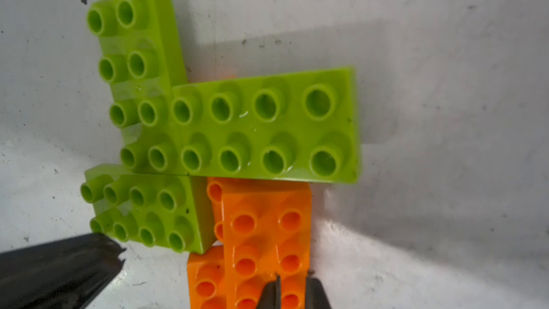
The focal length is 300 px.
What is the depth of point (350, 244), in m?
0.117
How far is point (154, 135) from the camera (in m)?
0.115
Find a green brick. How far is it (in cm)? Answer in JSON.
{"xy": [132, 20], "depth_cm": 10.2}
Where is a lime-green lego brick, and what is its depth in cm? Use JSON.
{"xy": [153, 209], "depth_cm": 12.2}
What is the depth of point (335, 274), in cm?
12.2
